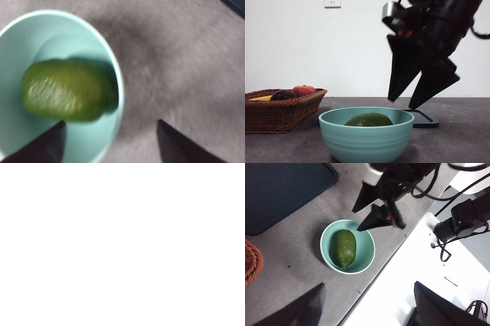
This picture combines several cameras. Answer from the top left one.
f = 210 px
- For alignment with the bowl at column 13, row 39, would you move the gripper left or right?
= left
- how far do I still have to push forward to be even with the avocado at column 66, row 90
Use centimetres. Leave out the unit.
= 3.4
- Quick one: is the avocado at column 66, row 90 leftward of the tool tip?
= Yes
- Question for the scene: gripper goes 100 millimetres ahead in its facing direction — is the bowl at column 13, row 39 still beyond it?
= No
